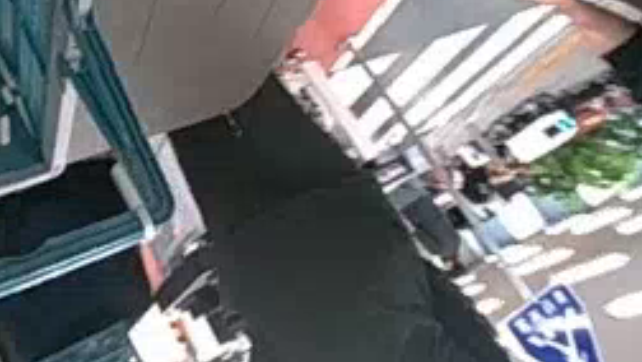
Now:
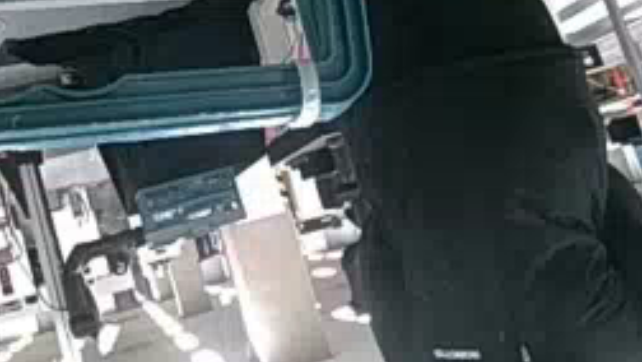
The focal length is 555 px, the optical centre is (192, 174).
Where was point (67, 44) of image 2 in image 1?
out of view
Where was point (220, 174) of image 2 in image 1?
[112, 332]
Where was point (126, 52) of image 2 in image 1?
[0, 228]
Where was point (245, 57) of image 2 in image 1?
[118, 214]
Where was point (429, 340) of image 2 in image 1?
out of view
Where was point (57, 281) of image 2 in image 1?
out of view
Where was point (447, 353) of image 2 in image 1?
out of view
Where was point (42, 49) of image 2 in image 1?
out of view
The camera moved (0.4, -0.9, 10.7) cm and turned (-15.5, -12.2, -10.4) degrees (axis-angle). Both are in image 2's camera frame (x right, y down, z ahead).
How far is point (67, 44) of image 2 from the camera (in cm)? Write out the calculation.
In image 1: out of view, so can't triangulate
Depth ≈ 237.3 cm
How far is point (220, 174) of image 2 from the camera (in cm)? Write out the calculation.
In image 1: (112, 332)
Lens distortion: small
Corrected for the turn = (112, 332) rotated by (15.5, 12.2, 10.4) degrees = (219, 172)
Disparity in y = 172 - 174 = -2 px, too small to triangulate
Depth ≈ 253.8 cm
